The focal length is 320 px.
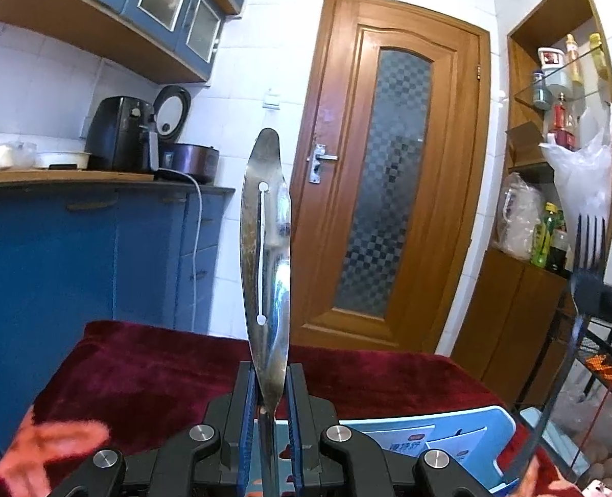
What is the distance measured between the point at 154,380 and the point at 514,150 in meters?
1.482

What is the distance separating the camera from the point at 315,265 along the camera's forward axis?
1.435 m

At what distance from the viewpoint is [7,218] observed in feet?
1.159

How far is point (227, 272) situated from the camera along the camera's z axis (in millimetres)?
1505

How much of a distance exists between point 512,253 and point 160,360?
123.3cm

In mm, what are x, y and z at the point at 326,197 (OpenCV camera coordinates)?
(91, -227, 1388)

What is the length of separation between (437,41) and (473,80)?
0.257m

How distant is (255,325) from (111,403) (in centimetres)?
23.3

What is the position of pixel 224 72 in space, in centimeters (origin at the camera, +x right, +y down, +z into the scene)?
(-37.8, -89.1, 136.4)

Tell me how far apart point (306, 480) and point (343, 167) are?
1377 mm

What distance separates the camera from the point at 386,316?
144.2cm

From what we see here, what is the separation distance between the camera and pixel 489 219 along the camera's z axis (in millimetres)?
1274

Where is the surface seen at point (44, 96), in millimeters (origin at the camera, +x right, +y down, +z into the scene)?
(-881, -586, 727)

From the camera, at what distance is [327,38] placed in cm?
127.6

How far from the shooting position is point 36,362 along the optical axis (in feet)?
1.453

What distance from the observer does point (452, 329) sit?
1402mm

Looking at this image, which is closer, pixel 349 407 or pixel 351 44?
pixel 349 407

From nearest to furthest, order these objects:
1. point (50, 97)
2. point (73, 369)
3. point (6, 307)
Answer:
point (73, 369), point (6, 307), point (50, 97)

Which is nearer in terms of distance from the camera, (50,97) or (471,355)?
(50,97)

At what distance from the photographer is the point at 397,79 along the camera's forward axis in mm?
1287

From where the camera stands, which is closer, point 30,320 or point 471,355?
point 30,320

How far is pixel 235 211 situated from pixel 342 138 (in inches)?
23.51

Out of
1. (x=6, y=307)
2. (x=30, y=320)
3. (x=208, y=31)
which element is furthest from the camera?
(x=208, y=31)
